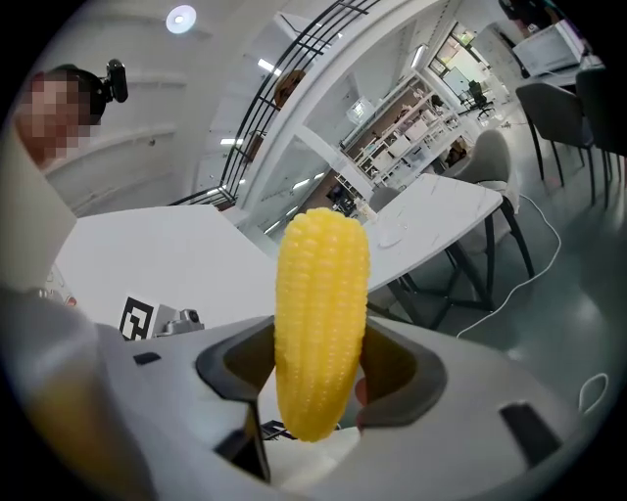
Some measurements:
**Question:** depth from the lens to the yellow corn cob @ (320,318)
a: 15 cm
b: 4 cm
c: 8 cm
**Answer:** c

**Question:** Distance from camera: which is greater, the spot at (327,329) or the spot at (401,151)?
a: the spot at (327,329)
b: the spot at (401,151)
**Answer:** b

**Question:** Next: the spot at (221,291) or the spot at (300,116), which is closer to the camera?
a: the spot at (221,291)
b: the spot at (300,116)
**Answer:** a

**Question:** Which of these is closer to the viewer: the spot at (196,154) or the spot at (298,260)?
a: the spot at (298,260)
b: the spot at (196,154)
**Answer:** a

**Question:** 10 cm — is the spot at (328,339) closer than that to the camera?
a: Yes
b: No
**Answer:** a

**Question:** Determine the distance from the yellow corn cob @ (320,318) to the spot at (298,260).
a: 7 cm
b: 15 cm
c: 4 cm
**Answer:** c

